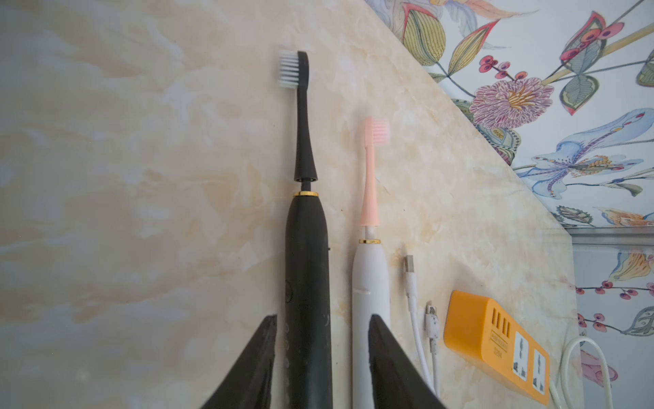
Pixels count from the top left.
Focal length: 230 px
Pointing the fingers straight at the orange power strip at x=482, y=334 calls for a shift of 12.8 centimetres to the right and 8.6 centimetres down.
Seen from the hand camera, aiming at the black toothbrush at x=307, y=256 calls for a shift up.
Measured against the claw, the white toothbrush at x=371, y=293 lies right.
Relative to the jaws, the side-to-side position of the black toothbrush at x=307, y=256 is 0.8 centimetres to the left.
